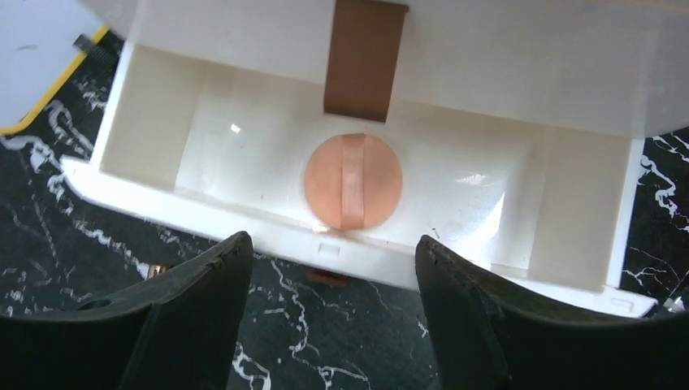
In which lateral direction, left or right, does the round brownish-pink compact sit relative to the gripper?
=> Confirmed: right.
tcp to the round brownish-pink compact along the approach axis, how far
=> About 6.2 centimeters.
